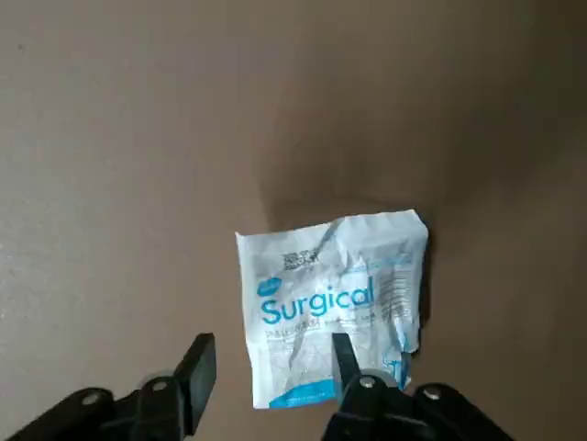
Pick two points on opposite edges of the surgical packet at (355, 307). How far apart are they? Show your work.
Real size ~ 8.7 cm
Edges: (243, 321), (419, 300)
Size in pixels = sqrt((419 - 243)**2 + (321 - 300)**2) = 177 px
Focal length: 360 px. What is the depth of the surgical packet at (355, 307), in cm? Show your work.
Depth = focal length * real size / size in pixels = 360 * 8.7 / 177 = 17.7 cm
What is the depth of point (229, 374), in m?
0.198
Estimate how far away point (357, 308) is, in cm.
16.6
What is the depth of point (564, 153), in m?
0.185
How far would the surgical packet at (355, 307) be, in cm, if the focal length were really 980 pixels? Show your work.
Depth = focal length * real size / size in pixels = 980 * 8.7 / 177 = 48.2 cm
